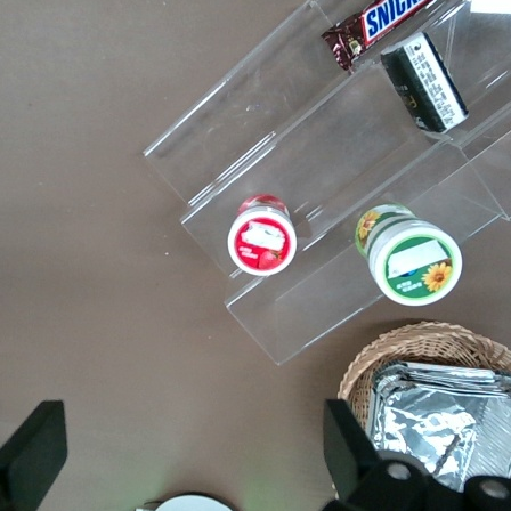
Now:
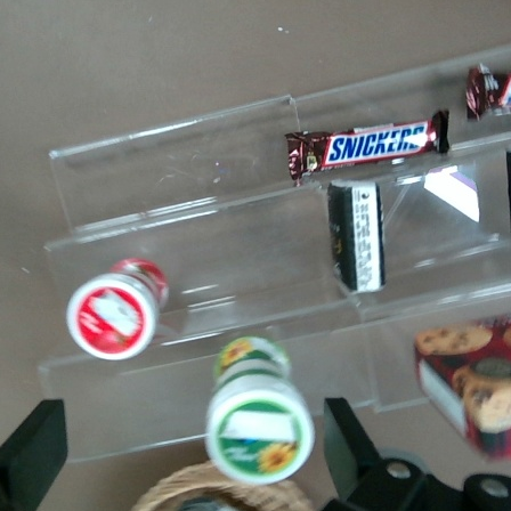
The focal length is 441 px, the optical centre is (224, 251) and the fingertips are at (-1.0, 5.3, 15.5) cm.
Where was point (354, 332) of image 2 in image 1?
[458, 171]
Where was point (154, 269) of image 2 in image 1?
[270, 197]
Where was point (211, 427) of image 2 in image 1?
[378, 275]
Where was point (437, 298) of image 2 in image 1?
out of view
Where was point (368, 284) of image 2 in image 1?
[454, 119]
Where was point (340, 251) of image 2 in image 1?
[416, 105]
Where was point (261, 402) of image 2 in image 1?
[407, 240]
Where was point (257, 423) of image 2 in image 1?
[411, 257]
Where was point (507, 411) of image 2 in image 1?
out of view
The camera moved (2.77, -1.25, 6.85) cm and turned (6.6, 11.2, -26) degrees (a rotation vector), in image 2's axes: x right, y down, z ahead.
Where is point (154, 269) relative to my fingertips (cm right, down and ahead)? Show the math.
Match in image 1: (270, 197)
Lens distortion: small
Corrected for the turn = (270, 197) rotated by (-6.6, -11.2, 26) degrees = (194, 253)
Disparity in x = 194 - 154 = 40 px
Pixels from centre = 194 - 224 = -30 px
Depth = (focal length * move right - pixels from centre * move ahead) / disparity = (441 * 2.77 - (-30) * 6.85) / 40 = (1221.57 - (-205.5)) / 40 = 1427.07 / 40 = 35.7 cm
Right of the camera = (x - centre x) * depth / focal length = (154 - 224) * 35.7 / 441 = -5.7 cm
Down from the camera = (y - centre y) * depth / focal length = (269 - 251) * 35.7 / 441 = 1.5 cm
Offset = (right, down, depth) - fingertips = (-5.7, 1.5, 35.7) - (-1.0, 5.3, 15.5) = (-4.7, -3.8, 20.2) cm
Would the fingertips close on that exact spot? no
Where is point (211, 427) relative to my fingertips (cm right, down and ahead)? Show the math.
Match in image 1: (378, 275)
Lens distortion: small
Corrected for the turn = (378, 275) rotated by (-6.6, -11.2, 26) degrees = (255, 368)
Disparity in y = 368 - 427 = -59 px
Pixels from centre = 368 - 251 = 117 px
Depth = (focal length * move down - pixels from centre * move ahead) / disparity = (441 * (-1.25) - 117 * 6.85) / (-59) = (-551.25 - 801.45) / (-59) = -1352.7 / (-59) = 22.9 cm
Right of the camera = (x - centre x) * depth / focal length = (211 - 224) * 22.9 / 441 = -0.7 cm
Down from the camera = (y - centre y) * depth / focal length = (427 - 251) * 22.9 / 441 = 9.1 cm
Offset = (right, down, depth) - fingertips = (-0.7, 9.1, 22.9) - (-1.0, 5.3, 15.5) = (0.3, 3.8, 7.4) cm
Would the fingertips close on that exact spot? no
